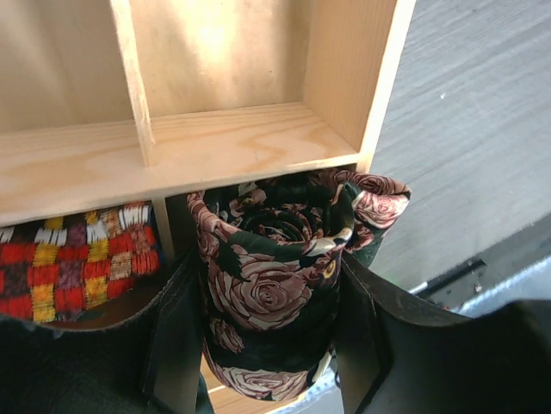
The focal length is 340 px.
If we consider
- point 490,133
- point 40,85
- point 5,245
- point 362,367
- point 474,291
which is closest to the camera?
point 362,367

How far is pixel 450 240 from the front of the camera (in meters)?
0.31

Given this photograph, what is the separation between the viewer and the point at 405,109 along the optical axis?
193mm

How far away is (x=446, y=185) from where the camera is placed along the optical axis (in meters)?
0.26

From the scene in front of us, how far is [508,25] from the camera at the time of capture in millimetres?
184

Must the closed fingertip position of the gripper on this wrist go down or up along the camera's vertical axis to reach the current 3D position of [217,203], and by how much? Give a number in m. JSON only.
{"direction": "up", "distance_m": 0.020}

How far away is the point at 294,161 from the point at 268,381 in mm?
71

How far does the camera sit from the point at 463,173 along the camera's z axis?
0.837 ft

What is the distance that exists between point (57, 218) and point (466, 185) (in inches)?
10.73

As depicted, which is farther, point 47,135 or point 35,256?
point 47,135

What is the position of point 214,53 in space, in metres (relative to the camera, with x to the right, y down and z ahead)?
(-0.024, -0.061, 0.133)

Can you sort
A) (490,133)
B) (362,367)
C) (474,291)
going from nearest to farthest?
(362,367)
(490,133)
(474,291)

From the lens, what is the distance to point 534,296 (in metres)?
0.53

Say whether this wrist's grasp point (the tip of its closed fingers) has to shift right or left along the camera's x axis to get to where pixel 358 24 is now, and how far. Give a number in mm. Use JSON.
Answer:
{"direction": "right", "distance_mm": 31}

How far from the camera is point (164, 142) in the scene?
0.12 meters

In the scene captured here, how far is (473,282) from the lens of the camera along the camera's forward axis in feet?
1.26

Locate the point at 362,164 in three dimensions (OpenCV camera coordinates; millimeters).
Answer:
(31, -16, 124)

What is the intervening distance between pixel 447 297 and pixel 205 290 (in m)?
0.35

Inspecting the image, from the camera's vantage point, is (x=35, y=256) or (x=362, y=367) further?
(x=35, y=256)

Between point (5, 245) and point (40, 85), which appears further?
point (40, 85)

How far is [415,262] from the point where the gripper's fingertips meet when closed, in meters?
0.21

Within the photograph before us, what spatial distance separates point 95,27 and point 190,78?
0.04 meters

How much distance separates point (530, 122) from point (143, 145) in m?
0.27

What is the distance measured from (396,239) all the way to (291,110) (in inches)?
6.77

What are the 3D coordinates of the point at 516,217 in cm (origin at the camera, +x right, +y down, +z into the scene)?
(24.4, 0.9, 33.8)

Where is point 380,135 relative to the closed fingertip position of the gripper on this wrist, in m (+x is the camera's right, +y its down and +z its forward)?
(0.065, -0.061, 0.049)

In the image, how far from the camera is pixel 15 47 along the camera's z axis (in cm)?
10.9
